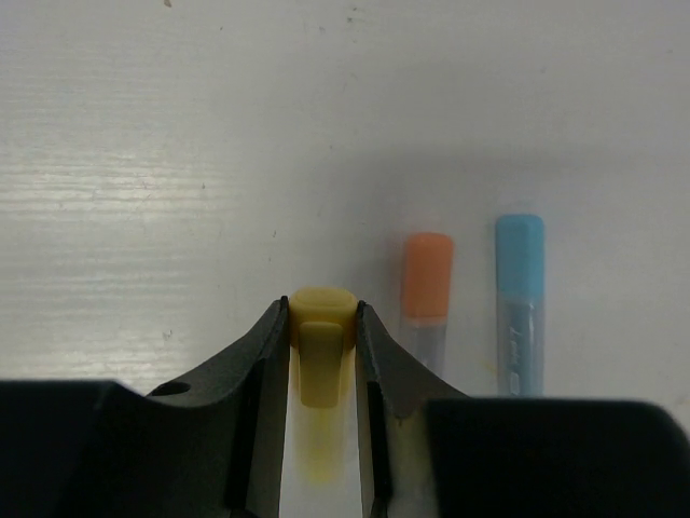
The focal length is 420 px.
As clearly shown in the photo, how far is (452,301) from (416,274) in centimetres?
3.5

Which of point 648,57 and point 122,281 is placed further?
point 648,57

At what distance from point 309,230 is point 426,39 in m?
0.110

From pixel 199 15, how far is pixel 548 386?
26.9 centimetres

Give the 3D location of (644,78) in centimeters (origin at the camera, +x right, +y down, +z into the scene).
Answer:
(16.6, -10.2, 23.1)

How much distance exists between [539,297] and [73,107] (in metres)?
0.239

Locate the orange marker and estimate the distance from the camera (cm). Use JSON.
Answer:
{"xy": [428, 292], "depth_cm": 20.9}

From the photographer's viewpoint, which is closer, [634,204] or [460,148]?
[460,148]

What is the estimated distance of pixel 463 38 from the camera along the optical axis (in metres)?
0.209

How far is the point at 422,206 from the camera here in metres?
0.218

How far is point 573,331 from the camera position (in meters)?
0.247

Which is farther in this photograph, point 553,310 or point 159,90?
point 553,310

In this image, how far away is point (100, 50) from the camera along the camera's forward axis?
180 mm

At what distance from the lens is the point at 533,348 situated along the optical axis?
224 mm

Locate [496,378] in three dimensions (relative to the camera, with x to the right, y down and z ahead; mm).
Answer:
(88, 67, 241)

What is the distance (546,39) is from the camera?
0.217 m

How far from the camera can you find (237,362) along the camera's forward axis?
0.089m

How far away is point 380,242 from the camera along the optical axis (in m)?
0.217
